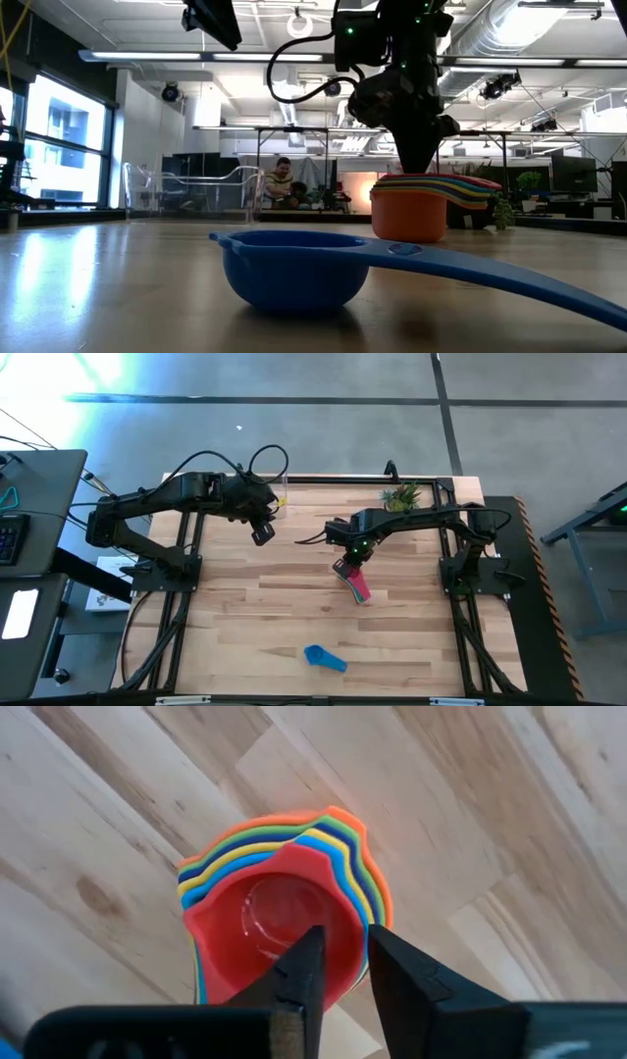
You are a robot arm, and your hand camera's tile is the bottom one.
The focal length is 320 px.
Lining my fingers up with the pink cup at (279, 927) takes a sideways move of 1.1 inches to the left.
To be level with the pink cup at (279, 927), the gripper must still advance 0.9 inches.
